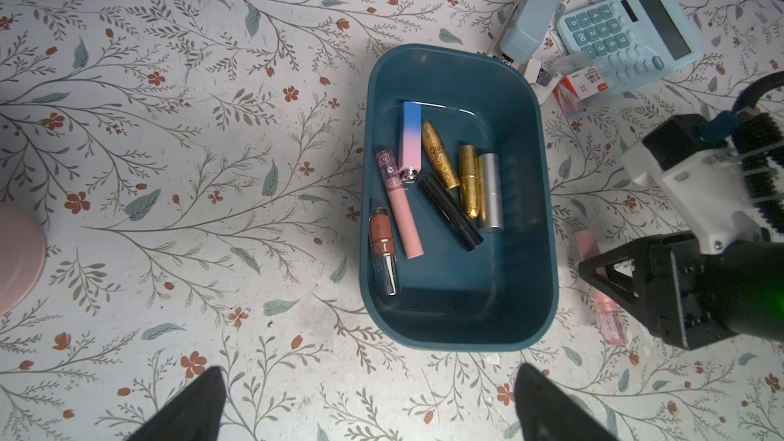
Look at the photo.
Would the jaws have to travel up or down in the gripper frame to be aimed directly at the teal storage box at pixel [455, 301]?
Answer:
down
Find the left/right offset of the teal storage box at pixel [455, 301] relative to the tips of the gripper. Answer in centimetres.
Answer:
right 8.7
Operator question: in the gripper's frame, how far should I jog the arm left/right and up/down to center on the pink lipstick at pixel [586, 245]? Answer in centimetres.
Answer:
right 23.1; down 7.8
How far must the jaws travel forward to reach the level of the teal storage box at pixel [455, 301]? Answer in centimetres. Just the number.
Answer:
15.6
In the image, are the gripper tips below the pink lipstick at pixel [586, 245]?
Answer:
yes
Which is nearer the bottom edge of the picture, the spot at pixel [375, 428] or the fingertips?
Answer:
the spot at pixel [375, 428]
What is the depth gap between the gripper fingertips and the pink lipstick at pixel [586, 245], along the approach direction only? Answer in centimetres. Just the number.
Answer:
19.8
